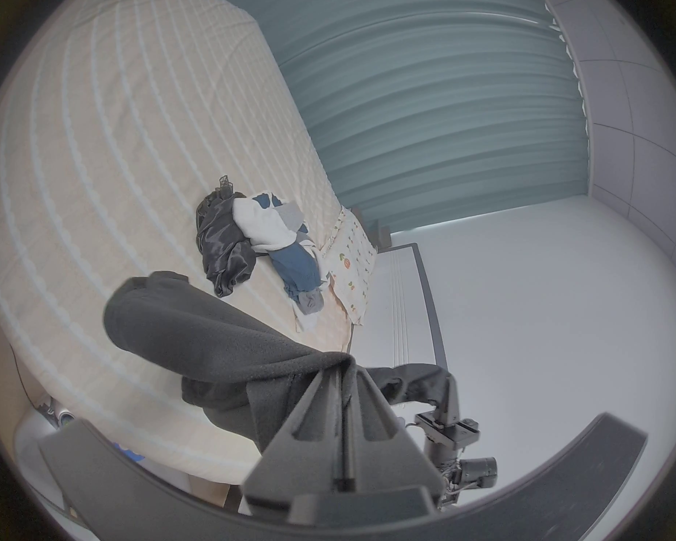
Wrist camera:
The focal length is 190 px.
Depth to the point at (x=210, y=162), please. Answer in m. 0.386 meters
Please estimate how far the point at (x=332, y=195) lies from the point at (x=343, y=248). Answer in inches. 18.8 inches
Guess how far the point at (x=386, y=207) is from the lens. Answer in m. 1.594 meters
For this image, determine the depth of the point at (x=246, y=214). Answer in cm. 40.8 centimeters
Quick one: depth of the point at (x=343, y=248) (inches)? 36.2 inches
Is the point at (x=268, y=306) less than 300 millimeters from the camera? no
